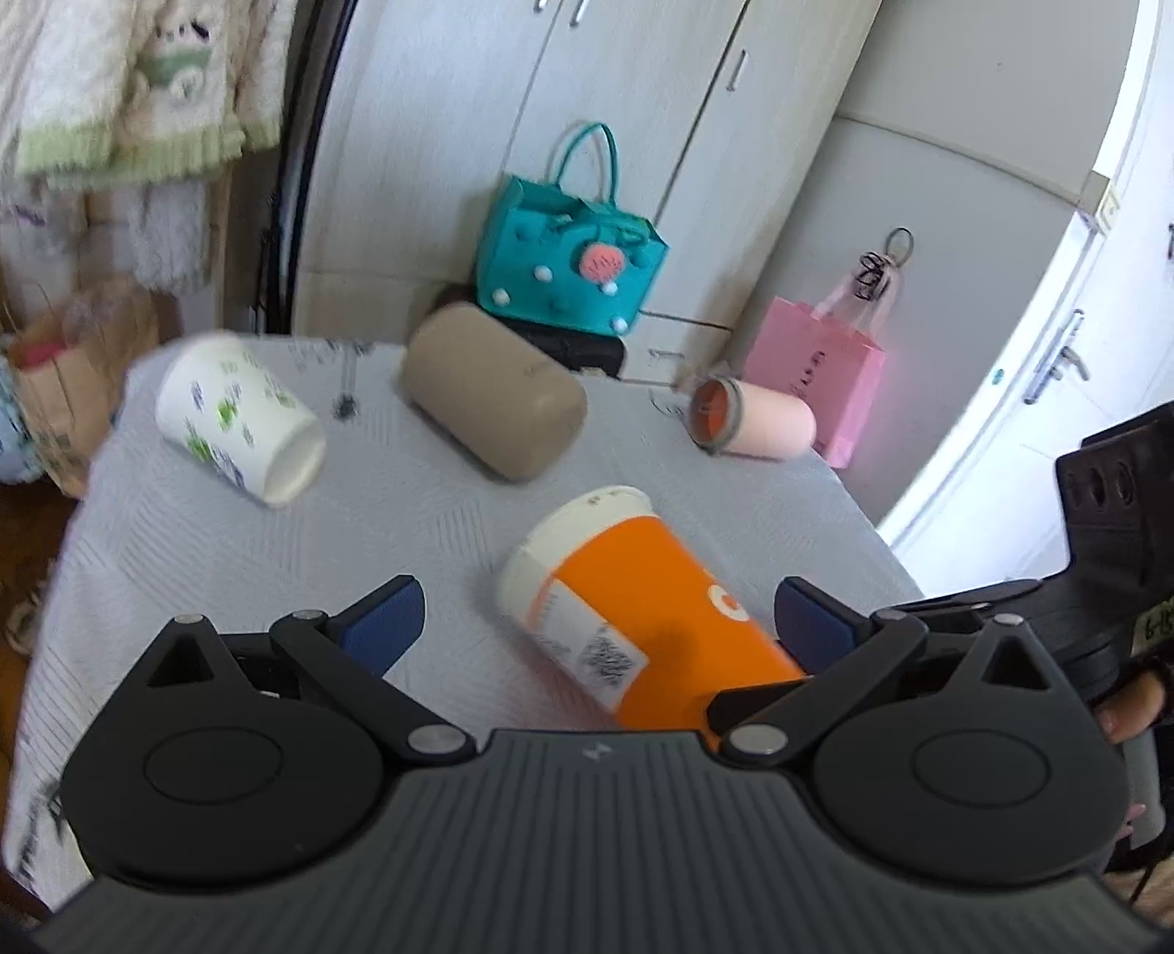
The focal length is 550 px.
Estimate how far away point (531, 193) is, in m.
0.88
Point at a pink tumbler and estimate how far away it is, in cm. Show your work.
Position in the image: (731, 415)
Edge pixels: (743, 454), (761, 387)
Apparent size = sqrt((761 - 743)^2 + (454 - 387)^2) = 69 px
True size: about 5.9 cm
Depth = focal length * true size / apparent size = 550 * 5.9 / 69 = 47.0 cm
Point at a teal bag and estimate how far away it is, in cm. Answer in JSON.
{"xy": [560, 260], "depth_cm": 84.2}
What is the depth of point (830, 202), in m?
1.09
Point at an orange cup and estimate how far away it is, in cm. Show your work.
Position in the image: (601, 584)
Edge pixels: (579, 683), (706, 570)
Apparent size = sqrt((706 - 579)^2 + (683 - 570)^2) = 170 px
True size: about 6.9 cm
Depth = focal length * true size / apparent size = 550 * 6.9 / 170 = 22.3 cm
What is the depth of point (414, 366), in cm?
32.8
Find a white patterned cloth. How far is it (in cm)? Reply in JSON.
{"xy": [161, 541], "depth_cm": 20.4}
